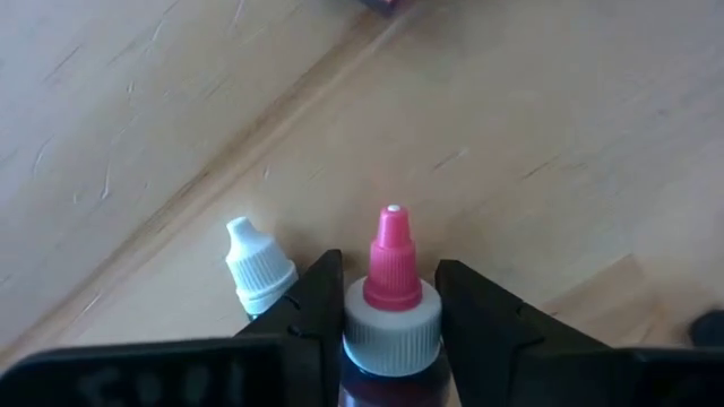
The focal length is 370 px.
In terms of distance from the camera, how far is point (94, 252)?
12.0 centimetres

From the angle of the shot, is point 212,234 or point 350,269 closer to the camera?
point 350,269

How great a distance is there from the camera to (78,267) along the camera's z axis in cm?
12.2

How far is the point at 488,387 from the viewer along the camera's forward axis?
6.8 centimetres

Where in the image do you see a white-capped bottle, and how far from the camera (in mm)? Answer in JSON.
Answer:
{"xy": [261, 266], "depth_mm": 101}

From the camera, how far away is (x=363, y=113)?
4.07 inches

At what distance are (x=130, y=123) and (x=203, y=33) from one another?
3.4cm

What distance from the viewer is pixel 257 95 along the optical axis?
0.102 m

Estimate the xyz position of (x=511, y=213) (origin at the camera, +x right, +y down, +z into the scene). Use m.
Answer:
(0.046, 0.002, 0.114)

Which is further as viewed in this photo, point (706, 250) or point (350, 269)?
point (706, 250)

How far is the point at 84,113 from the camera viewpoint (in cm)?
10.4

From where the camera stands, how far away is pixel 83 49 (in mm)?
98

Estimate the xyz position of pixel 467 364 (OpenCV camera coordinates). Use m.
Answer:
(0.022, 0.033, 0.077)

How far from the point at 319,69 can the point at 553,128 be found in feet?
0.225

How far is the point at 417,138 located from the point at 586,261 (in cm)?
7.1

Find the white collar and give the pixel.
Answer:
[353,322]

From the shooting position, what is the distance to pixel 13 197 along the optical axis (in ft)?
0.372

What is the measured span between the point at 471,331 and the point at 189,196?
0.294ft
